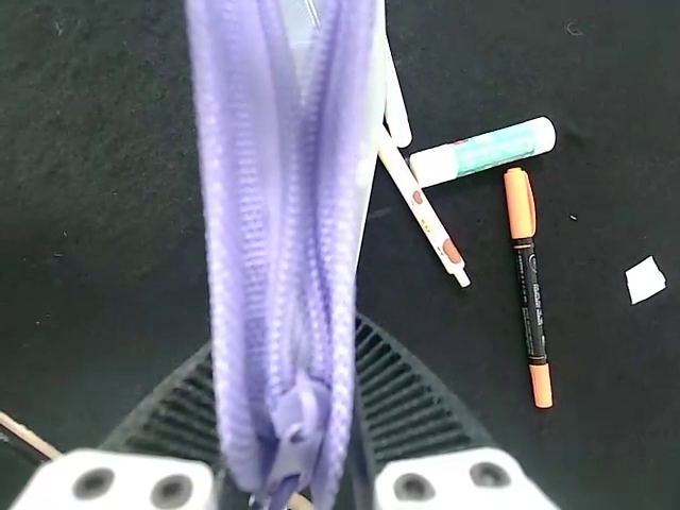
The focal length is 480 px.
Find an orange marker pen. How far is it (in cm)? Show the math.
Location: (528, 288)
Opposite edges: (516, 167), (543, 408)
Size in the image = √((543 - 516)² + (408 - 167)²) = 243 px
True size ≈ 14.0 cm
Distance from the camera = focal length · true size / size in the image = 480 · 14.0 / 243 = 27.7 cm
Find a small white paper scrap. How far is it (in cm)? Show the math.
Location: (645, 278)
Opposite edges: (628, 290), (659, 270)
Size in the image = √((659 - 628)² + (290 - 270)²) = 37 px
True size ≈ 2.2 cm
Distance from the camera = focal length · true size / size in the image = 480 · 2.2 / 37 = 28.5 cm
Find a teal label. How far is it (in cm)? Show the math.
Location: (483, 152)
Opposite edges: (456, 160), (533, 137)
Size in the image = √((533 - 456)² + (160 - 137)²) = 80 px
True size ≈ 4.6 cm
Distance from the camera = focal length · true size / size in the image = 480 · 4.6 / 80 = 27.6 cm
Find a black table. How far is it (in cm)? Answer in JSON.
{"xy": [97, 213], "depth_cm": 25.9}
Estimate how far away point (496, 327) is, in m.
0.281
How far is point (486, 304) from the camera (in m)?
0.280
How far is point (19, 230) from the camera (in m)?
0.256
